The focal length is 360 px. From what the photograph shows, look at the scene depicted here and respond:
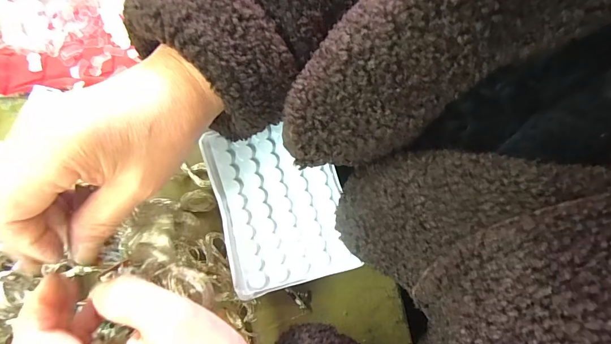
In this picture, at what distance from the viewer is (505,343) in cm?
13.6

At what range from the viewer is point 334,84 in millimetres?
178

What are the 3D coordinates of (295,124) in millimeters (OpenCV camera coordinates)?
(-5, -26, 192)

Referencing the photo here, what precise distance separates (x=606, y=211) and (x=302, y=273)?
0.597ft

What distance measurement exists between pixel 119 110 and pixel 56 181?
0.043 m

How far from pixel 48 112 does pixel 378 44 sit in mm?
154

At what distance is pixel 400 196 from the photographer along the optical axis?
190 mm

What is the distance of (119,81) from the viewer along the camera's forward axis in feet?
0.627

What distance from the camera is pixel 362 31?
0.537 feet

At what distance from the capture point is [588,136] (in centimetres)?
16.2

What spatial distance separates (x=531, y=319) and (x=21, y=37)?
0.407m

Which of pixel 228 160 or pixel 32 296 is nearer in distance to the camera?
pixel 32 296

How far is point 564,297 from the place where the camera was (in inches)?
4.64

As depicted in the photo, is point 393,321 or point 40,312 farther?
point 393,321

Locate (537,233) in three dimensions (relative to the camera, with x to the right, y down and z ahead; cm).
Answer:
(8.6, 2.3, 13.2)

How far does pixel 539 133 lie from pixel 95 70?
1.084 ft

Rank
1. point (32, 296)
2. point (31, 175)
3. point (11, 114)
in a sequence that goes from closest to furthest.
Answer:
point (31, 175) < point (32, 296) < point (11, 114)

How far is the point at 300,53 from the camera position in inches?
8.36

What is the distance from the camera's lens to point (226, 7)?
182 mm

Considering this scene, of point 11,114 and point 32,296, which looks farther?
point 11,114

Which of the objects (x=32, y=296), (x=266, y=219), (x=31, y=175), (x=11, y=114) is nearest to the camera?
(x=31, y=175)

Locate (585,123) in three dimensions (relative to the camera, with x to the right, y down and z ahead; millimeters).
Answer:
(126, -22, 161)

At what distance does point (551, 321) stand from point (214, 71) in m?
0.175
